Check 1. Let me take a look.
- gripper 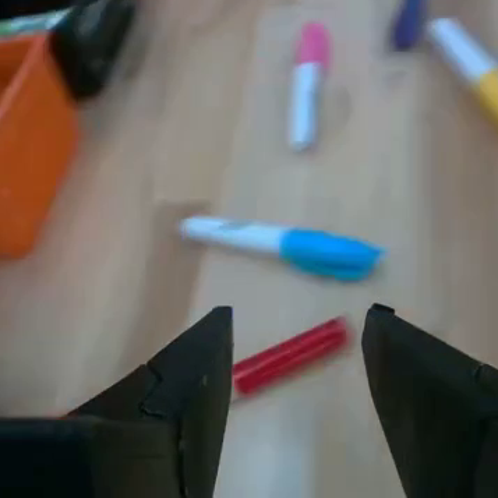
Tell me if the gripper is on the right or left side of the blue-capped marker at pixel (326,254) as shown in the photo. left
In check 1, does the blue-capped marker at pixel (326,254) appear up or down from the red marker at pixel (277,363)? up
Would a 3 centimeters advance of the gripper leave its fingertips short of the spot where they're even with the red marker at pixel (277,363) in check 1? yes
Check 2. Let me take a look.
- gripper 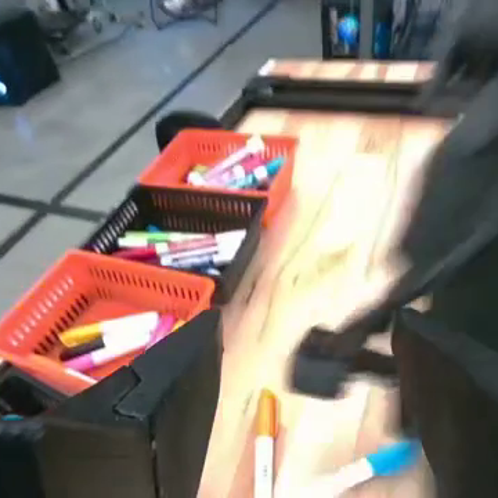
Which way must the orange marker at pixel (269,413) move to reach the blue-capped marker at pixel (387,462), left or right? right
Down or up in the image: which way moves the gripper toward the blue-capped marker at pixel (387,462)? down
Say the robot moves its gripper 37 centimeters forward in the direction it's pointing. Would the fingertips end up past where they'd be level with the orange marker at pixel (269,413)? yes
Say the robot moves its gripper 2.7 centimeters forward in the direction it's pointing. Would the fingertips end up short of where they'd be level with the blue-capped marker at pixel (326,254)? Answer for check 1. yes
